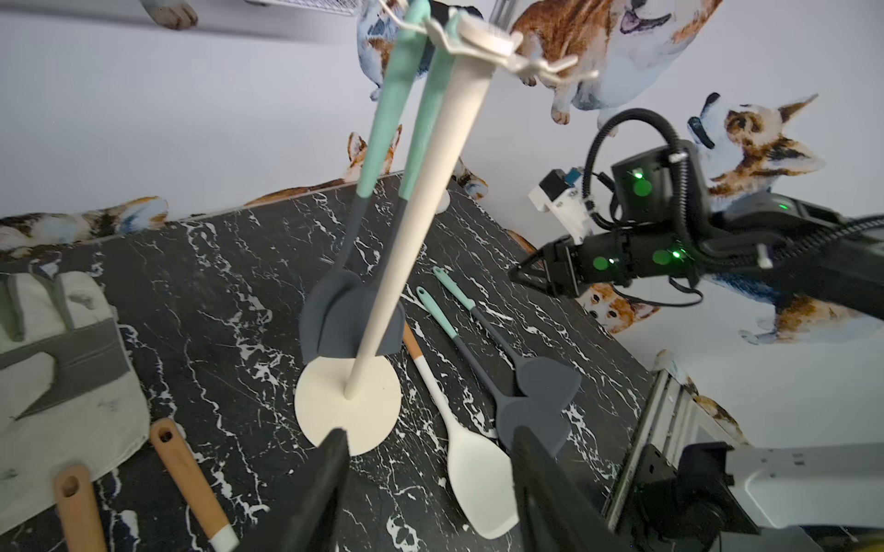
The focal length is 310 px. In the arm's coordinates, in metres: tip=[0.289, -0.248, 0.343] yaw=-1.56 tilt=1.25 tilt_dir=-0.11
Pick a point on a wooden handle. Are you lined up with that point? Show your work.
Wooden handle: pixel (72, 484)
Spot straight below the gripper: (321, 542)
Offset right in the picture ≈ -0.228 m
Offset up in the picture ≈ 0.030 m
Picture right, in the arm's axes = (cos(yaw), sin(yaw)) = (cos(-1.56), sin(-1.56)) = (0.011, -1.000)
Picture up, in the arm's axes = (-sin(yaw), cos(yaw)) = (1.000, 0.011)
Move = offset right × picture right + offset up × picture up = -0.228 × (0.011, -1.000) + 0.030 × (1.000, 0.011) = (0.027, 0.228) m
Goal = tip + move = (0.289, -0.248) + (0.027, 0.228) = (0.316, -0.020) m
Distance to move = √(0.027² + 0.228²) = 0.230 m
Lined up (within 0.02 m)? 0.230 ≥ 0.02, so no
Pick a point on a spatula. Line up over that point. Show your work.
Spatula: pixel (520, 411)
Spot straight below the gripper: (321, 542)
Offset right in the picture ≈ 0.264 m
Offset up in the picture ≈ 0.154 m
Picture right, in the arm's axes = (cos(yaw), sin(yaw)) = (cos(-1.56), sin(-1.56)) = (0.011, -1.000)
Picture up, in the arm's axes = (-sin(yaw), cos(yaw)) = (1.000, 0.011)
Move = offset right × picture right + offset up × picture up = 0.264 × (0.011, -1.000) + 0.154 × (1.000, 0.011) = (0.157, -0.262) m
Goal = tip + move = (0.289, -0.248) + (0.157, -0.262) = (0.446, -0.510) m
Distance to move = √(0.157² + (-0.262)²) = 0.305 m
Lined up already (within 0.02 m)? 0.305 ≥ 0.02, so no
